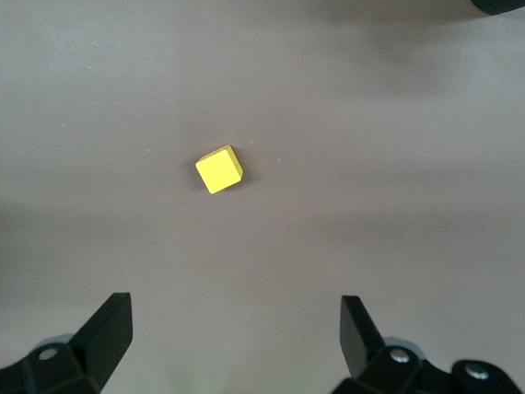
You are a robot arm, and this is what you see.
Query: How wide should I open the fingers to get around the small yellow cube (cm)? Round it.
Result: 5 cm
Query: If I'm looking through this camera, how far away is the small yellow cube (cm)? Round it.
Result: 49 cm
